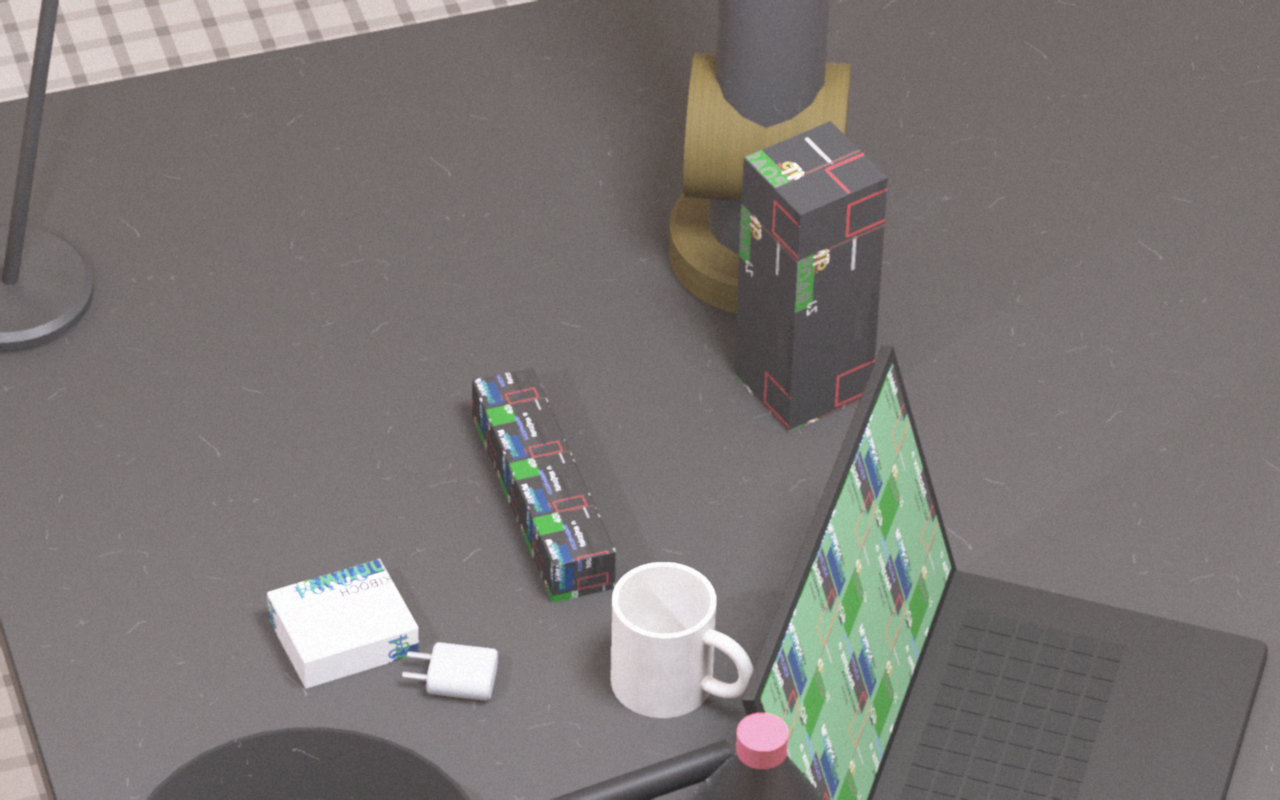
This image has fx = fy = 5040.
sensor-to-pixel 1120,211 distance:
12.3 ft
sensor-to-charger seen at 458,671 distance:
11.1 ft
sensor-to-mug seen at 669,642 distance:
11.0 ft
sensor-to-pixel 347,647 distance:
11.1 ft
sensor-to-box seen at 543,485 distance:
11.5 ft
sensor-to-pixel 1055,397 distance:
11.9 ft
